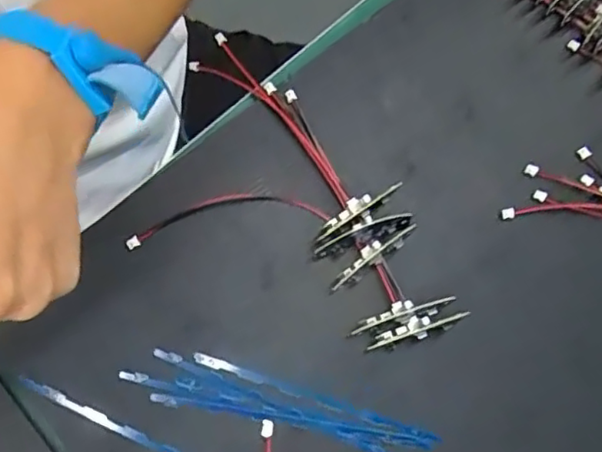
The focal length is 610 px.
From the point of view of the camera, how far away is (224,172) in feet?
1.31

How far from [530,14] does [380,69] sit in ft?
0.41

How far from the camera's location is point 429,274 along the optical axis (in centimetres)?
40.5

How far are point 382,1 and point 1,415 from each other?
1.217 ft

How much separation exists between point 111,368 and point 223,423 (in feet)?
0.24

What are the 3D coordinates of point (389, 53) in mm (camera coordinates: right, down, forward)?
(61, -120, 431)

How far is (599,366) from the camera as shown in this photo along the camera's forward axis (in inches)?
15.68

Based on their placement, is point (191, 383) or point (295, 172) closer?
point (191, 383)

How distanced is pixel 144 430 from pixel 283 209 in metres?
0.16

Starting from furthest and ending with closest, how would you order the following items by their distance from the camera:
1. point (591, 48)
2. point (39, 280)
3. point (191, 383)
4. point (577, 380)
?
point (591, 48) > point (577, 380) > point (191, 383) > point (39, 280)

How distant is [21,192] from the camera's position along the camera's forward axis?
0.21 m

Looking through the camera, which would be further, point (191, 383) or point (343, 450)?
point (343, 450)

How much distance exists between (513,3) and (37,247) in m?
0.39

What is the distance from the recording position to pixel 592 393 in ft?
1.31

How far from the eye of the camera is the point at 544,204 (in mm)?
413

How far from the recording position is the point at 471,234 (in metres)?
0.41

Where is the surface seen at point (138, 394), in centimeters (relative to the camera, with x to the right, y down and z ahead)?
(-9.6, 9.9, 35.4)

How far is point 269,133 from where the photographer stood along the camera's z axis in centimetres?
40.7

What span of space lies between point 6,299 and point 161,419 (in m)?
0.18

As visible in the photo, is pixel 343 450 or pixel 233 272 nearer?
pixel 233 272

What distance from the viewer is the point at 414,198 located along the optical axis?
409 mm

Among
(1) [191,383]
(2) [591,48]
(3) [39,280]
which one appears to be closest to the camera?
(3) [39,280]

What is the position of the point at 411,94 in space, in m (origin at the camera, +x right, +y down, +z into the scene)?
(0.075, -0.090, 0.426)
